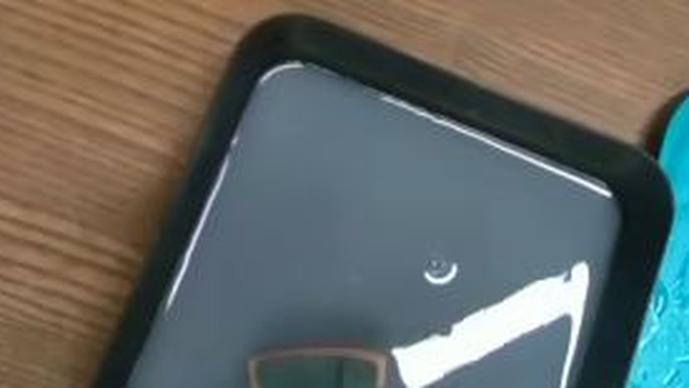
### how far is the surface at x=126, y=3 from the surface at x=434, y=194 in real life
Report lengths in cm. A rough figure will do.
15

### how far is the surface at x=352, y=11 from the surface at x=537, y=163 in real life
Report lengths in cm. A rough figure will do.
11

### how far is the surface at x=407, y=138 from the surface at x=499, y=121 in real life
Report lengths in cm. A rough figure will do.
4

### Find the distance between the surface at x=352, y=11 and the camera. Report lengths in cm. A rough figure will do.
37

